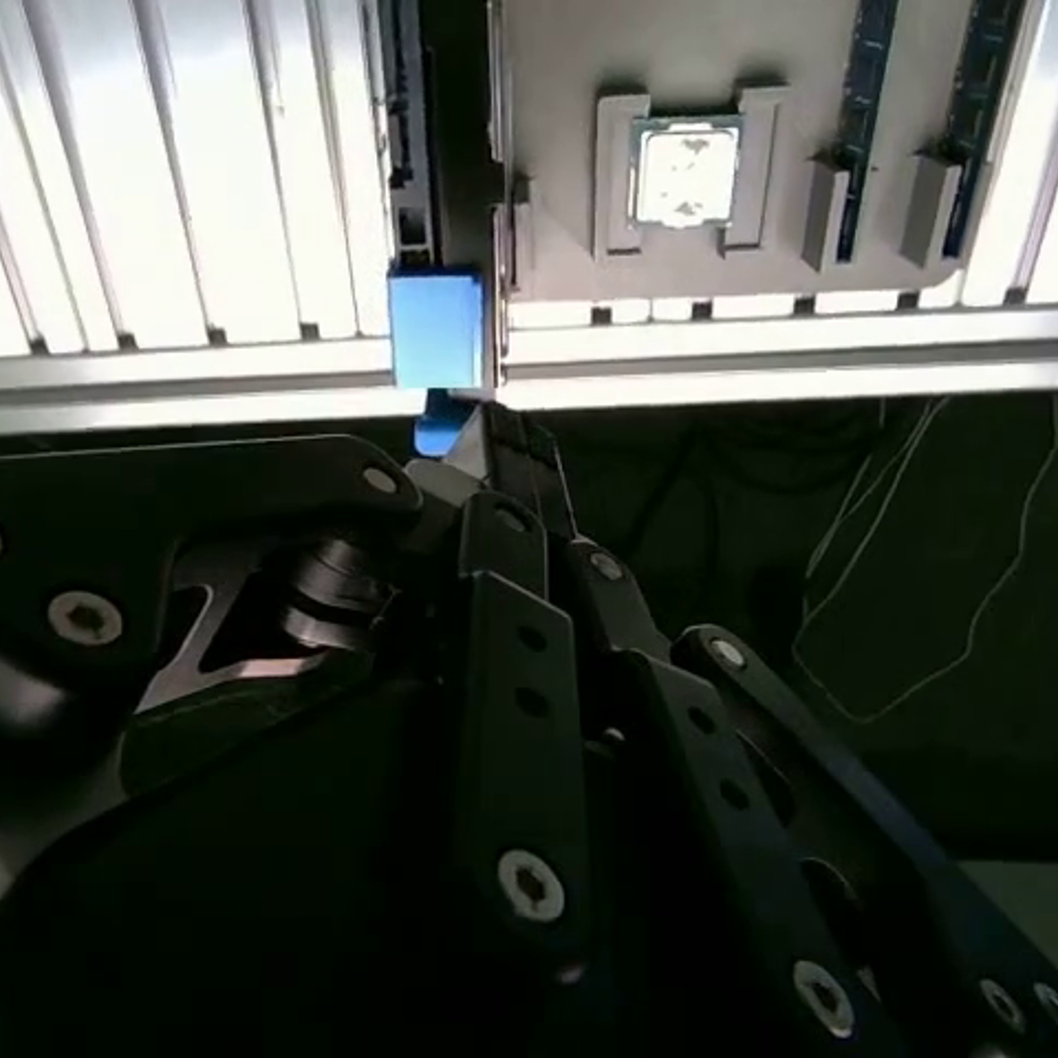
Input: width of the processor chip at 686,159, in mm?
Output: 34 millimetres.
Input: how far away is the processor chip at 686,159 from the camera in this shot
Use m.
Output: 0.299 metres.
